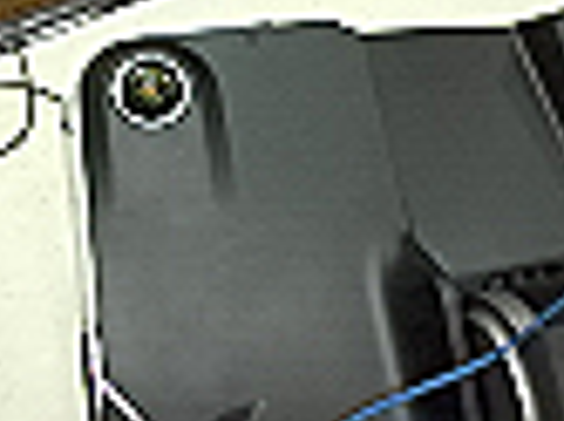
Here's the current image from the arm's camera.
<question>What's the z-distance of pixel column 309, row 173 from the camera?
(1) 453 millimeters
(2) 215 millimeters
(3) 102 millimeters</question>
<answer>(1)</answer>
<question>What's the z-distance of pixel column 207, row 315 from the camera?
(1) 423 millimeters
(2) 607 millimeters</question>
<answer>(1)</answer>
<question>What's the z-distance of pixel column 98, row 308 from the camera?
(1) 281 millimeters
(2) 418 millimeters
(3) 189 millimeters
(4) 127 millimeters</question>
<answer>(2)</answer>
<question>What's the z-distance of pixel column 533, row 247 from the camera?
(1) 1816 millimeters
(2) 499 millimeters
(3) 952 millimeters</question>
<answer>(2)</answer>
